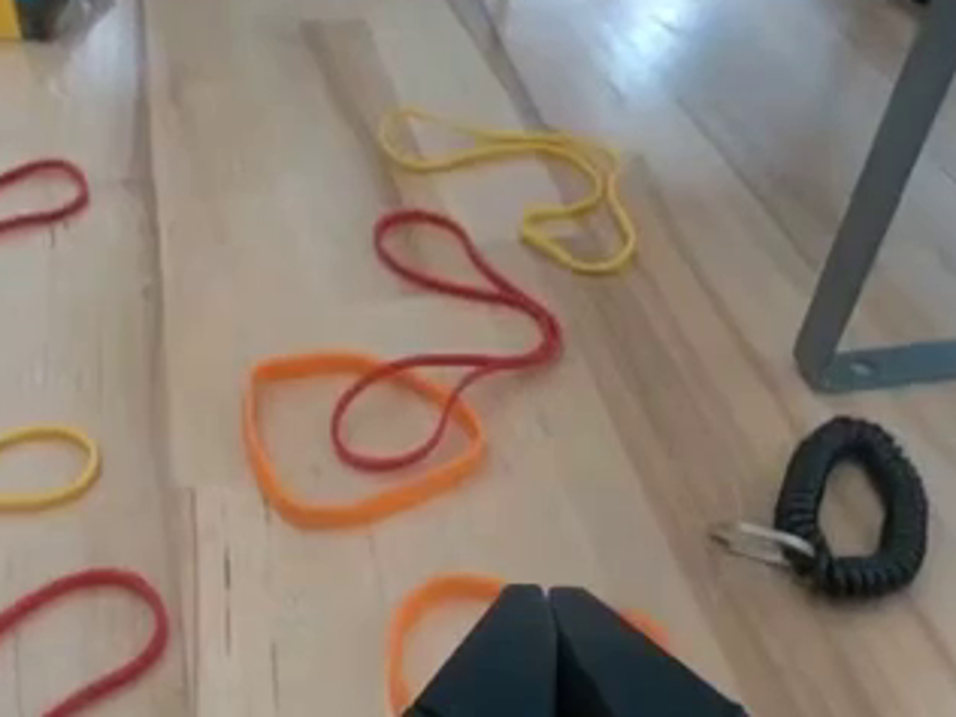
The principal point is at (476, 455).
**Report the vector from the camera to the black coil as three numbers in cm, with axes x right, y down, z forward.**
8.5, 2.6, 21.8

